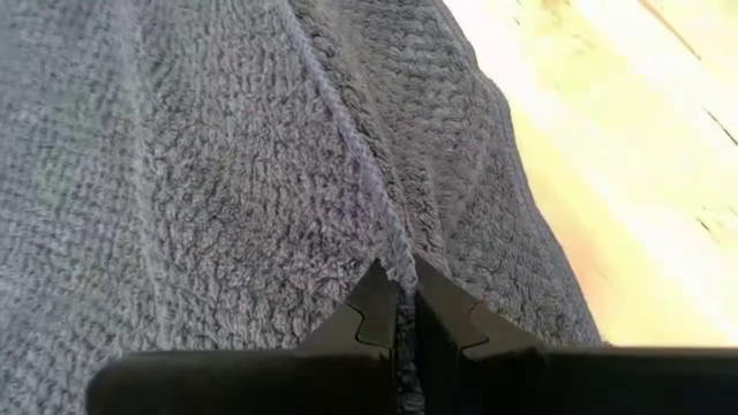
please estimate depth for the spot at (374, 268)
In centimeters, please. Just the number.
9.3

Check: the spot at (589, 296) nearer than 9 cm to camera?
Nope

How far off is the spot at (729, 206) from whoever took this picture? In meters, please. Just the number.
0.138

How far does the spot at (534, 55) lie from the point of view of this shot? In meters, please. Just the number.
0.156

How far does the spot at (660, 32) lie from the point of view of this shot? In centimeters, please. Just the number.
14.5

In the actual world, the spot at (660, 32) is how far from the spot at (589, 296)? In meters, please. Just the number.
0.108

